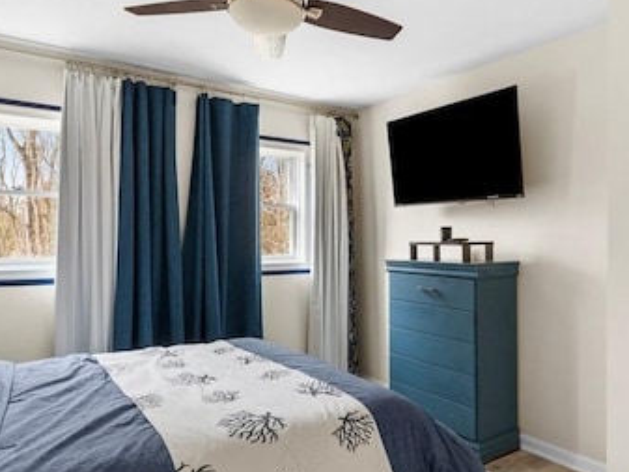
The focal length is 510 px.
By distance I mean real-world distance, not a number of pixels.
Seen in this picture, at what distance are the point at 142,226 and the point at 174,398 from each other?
5.63 feet

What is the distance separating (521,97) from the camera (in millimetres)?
3109

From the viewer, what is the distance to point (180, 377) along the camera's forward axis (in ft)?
6.99

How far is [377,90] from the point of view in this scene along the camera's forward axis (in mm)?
3888

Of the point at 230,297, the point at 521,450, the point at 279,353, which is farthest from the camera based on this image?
the point at 230,297

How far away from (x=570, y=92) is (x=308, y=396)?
89.4 inches

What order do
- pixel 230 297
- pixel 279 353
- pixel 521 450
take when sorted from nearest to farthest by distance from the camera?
pixel 279 353 < pixel 521 450 < pixel 230 297

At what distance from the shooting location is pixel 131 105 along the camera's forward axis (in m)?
3.37

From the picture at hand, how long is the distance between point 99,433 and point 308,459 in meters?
0.63

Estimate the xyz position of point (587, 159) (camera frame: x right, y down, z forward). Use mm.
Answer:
(1528, -425, 2751)

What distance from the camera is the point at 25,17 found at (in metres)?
2.76

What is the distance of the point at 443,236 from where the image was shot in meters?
3.29

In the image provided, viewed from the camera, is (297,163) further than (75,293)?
Yes

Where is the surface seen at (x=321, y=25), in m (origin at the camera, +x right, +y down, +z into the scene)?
(0.04, -0.87, 2.13)

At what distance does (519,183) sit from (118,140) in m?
2.49

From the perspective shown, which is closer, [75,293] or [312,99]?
[75,293]

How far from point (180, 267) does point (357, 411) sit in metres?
2.03

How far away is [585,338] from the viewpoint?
2.76 metres

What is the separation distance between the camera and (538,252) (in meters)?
3.02

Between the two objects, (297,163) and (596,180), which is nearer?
(596,180)

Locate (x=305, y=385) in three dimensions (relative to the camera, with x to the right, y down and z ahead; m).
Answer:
(-0.03, 0.58, 1.97)

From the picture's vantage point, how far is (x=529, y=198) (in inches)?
121

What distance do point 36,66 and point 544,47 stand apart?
3033 mm
